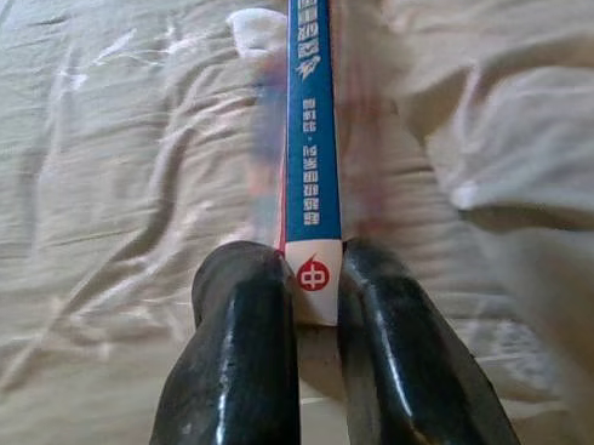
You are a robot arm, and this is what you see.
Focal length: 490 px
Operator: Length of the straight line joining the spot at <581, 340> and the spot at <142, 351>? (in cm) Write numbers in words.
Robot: twenty-nine centimetres
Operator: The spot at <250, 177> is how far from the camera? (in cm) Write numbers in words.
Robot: forty-six centimetres
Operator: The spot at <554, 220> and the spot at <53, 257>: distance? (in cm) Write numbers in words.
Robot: forty-one centimetres
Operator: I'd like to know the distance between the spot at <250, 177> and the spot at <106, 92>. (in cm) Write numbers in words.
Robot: twenty-six centimetres
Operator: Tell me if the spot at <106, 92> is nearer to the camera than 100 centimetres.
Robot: yep
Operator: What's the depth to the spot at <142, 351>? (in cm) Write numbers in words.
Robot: thirty-six centimetres
